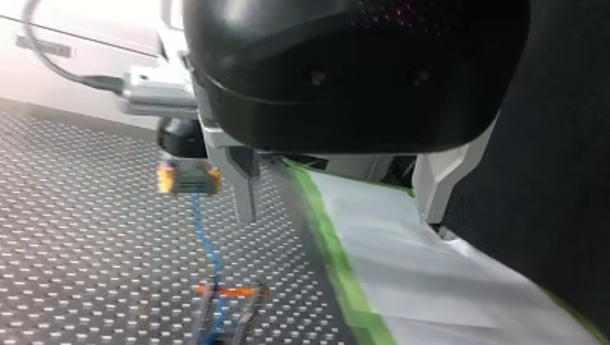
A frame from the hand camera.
distance camera point column 330, row 246
Give it in cm. Answer: 66.6
How do point column 149, row 35 and point column 484, row 212 compare, which is closer to the camera? Answer: point column 484, row 212
Measure how far point column 492, row 192 and point column 70, row 8 are from each other. Give it in cm. Answer: 103.1
Depth check: which is nearer the camera, point column 14, row 25 or point column 492, row 192? Answer: point column 492, row 192
Point column 49, row 113 closer than 200 cm to the lens? Reply YES or NO. Answer: YES
What distance separates point column 70, row 8 from the camera, in cm? Answer: 111.6
